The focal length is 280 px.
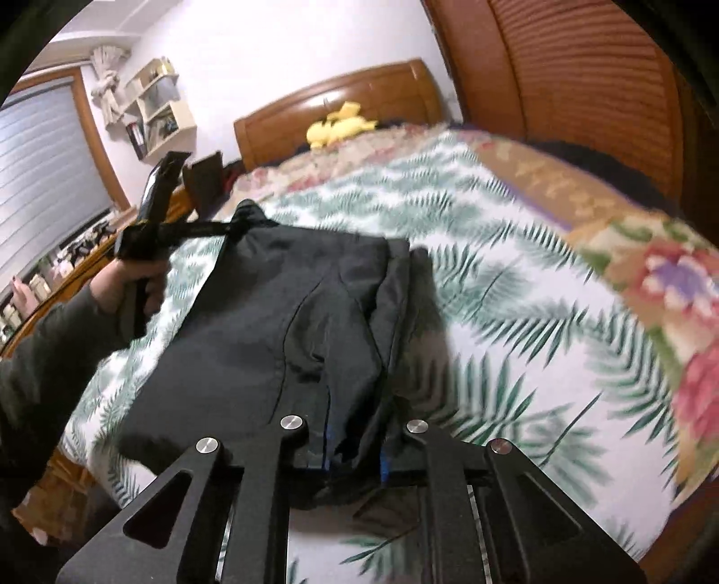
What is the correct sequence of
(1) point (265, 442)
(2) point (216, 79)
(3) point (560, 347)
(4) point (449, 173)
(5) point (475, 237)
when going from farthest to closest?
(2) point (216, 79)
(4) point (449, 173)
(5) point (475, 237)
(3) point (560, 347)
(1) point (265, 442)

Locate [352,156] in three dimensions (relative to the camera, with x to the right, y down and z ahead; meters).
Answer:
(0.006, -0.739, 1.298)

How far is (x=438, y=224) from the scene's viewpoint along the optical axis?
1.384ft

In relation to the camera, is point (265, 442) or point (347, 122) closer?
point (265, 442)

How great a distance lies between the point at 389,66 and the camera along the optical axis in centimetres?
137.4

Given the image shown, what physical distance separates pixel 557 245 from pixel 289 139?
190.8 cm

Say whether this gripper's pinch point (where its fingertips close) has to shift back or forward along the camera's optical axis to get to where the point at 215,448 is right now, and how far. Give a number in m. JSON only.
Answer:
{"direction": "back", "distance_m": 0.063}

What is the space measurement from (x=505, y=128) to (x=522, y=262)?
99.8cm

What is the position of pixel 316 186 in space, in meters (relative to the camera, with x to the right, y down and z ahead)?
(-0.137, -0.433, 0.996)

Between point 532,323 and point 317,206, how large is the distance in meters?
0.653

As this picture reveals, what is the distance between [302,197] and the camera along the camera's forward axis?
2.907ft

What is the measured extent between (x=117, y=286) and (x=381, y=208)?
498 millimetres

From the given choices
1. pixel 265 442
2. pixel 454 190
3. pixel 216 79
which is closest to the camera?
pixel 265 442

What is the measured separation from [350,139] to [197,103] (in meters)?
1.418

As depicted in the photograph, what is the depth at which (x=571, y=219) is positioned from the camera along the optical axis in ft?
0.901

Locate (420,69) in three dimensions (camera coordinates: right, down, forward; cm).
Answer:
(47.2, -156.3, 135.9)

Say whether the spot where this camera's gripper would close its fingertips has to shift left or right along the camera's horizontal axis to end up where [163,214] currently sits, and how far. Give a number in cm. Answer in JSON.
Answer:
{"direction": "left", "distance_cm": 21.2}

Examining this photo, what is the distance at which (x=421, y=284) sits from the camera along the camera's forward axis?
32.0cm

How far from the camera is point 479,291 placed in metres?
0.273

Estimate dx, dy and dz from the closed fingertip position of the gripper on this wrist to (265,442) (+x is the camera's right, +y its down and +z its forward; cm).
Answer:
(-2.7, 0.7, -5.6)

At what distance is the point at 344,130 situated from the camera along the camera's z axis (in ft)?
4.850

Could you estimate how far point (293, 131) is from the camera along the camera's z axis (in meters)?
1.658

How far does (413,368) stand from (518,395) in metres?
0.093

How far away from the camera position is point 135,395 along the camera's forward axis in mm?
312

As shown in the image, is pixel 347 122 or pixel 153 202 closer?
pixel 153 202

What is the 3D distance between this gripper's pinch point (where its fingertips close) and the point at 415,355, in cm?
12.2
